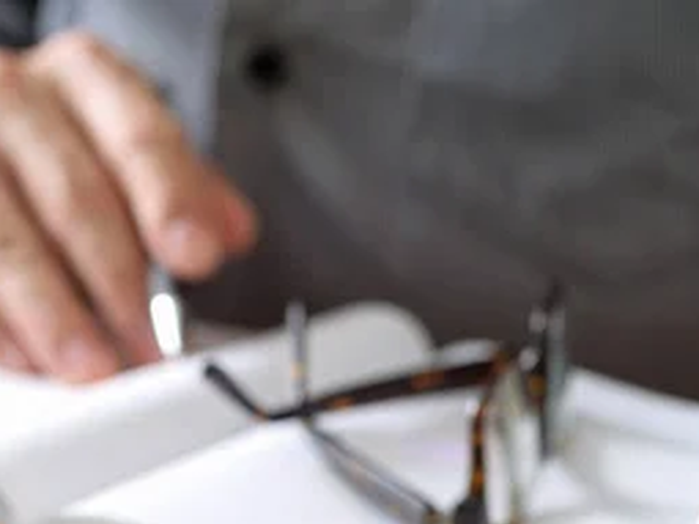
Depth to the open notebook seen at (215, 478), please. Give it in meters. 0.98 meters
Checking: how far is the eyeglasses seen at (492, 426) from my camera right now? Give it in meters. 1.04 meters
